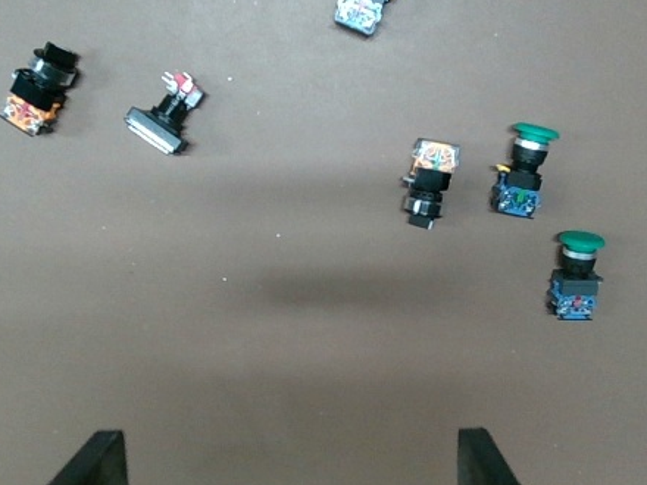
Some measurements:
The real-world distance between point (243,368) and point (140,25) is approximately 0.33m.
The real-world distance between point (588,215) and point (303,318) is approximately 0.28m.
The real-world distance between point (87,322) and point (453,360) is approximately 0.36m.
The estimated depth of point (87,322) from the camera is 0.56m.
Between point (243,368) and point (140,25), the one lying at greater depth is point (243,368).
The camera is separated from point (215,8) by 0.48m.
